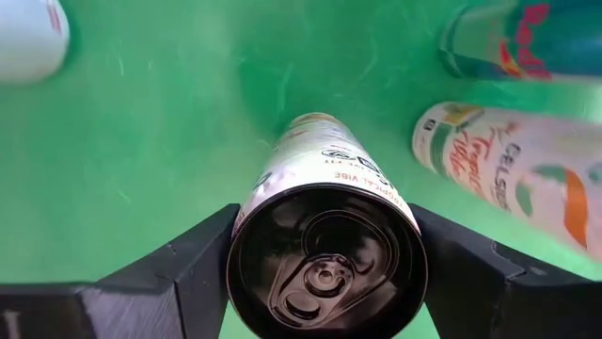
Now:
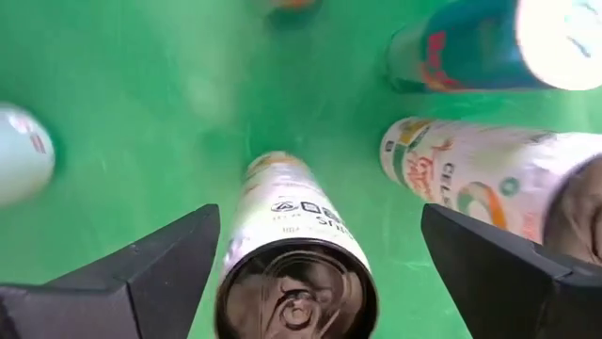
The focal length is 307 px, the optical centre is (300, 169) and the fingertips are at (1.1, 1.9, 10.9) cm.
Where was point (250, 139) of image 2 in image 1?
[287, 84]
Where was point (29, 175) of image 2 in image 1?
[39, 54]
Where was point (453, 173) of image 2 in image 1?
[517, 156]
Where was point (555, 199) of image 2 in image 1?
out of view
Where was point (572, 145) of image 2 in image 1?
out of view
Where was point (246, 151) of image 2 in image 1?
[281, 94]
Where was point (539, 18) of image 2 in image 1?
out of view
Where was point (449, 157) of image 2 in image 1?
[513, 140]
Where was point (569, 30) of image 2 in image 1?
out of view
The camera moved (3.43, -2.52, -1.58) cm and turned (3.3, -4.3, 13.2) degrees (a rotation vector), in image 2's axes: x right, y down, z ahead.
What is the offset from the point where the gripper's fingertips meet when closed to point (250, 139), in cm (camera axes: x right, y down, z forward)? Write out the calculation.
In image 1: (287, 84)
Lens distortion: small
Corrected for the turn = (287, 84) rotated by (-3.3, 4.3, -13.2) degrees = (293, 105)
Parallax in x = 293 − 250 = 43 px
Pixels from centre = 293 − 300 = -7 px
Depth = (focal length × move right − pixels from centre × move ahead) / parallax = (307 × 3.43 − (-7) × (-1.58)) / 43 = (1053.01 − 11.06) / 43 = 1041.95 / 43 = 24.2 cm
Right of the camera = (x − centre x) × depth / focal length = (250 − 300) × 24.2 / 307 = -3.9 cm
Down from the camera = (y − centre y) × depth / focal length = (139 − 169) × 24.2 / 307 = -2.4 cm
Offset = (right, down, depth) − fingertips = (-3.9, -2.4, 24.2) − (1.1, 1.9, 10.9) = (-5.0, -4.3, 13.3) cm
Is that point where the fingertips would close? no
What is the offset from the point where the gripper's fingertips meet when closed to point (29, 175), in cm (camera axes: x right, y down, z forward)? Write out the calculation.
In image 1: (39, 54)
Lens distortion: small
Corrected for the turn = (39, 54) rotated by (-3.3, 4.3, -13.2) degrees = (64, 135)
Parallax in y = 135 − 175 = -40 px
Pixels from centre = 135 − 169 = -34 px
Depth = (focal length × move down − pixels from centre × move ahead) / parallax = (307 × (-2.52) − (-34) × (-1.58)) / (-40) = (-773.64 − 53.72) / (-40) = -827.36 / (-40) = 20.7 cm
Right of the camera ≈ -18.5 cm
Down from the camera ≈ 0.4 cm
Offset = (right, down, depth) − fingertips = (-18.5, 0.4, 20.7) − (1.1, 1.9, 10.9) = (-19.6, -1.5, 9.8) cm
Is that point where the fingertips would close? no
